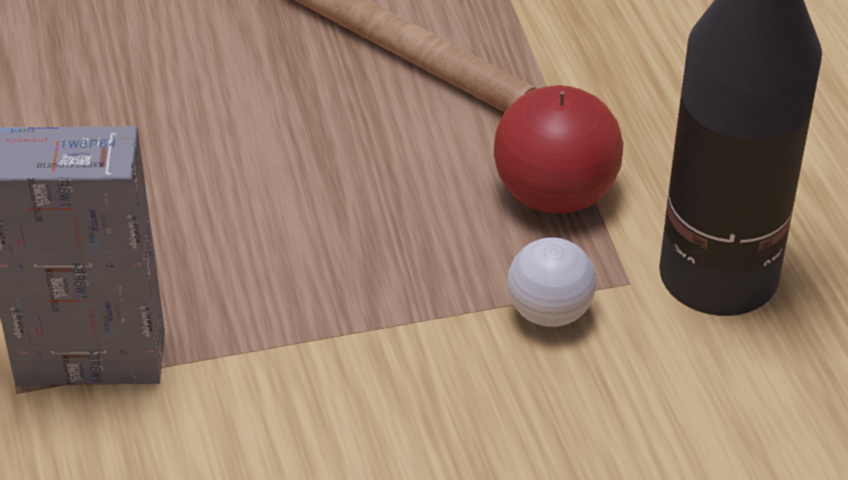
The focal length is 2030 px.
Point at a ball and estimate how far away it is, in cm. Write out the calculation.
Position in the image: (551, 282)
Edges: (507, 282), (595, 282)
Size in pixels = 595 − 507 = 88 px
Physical size ≈ 5.3 cm
Depth = focal length × physical size ÷ size in pixels = 2030 × 5.3 ÷ 88 = 122.3 cm
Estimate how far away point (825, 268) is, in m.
1.285
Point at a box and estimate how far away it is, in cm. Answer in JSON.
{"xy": [78, 258], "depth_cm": 113.5}
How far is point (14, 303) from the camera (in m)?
1.162
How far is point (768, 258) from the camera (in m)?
1.229
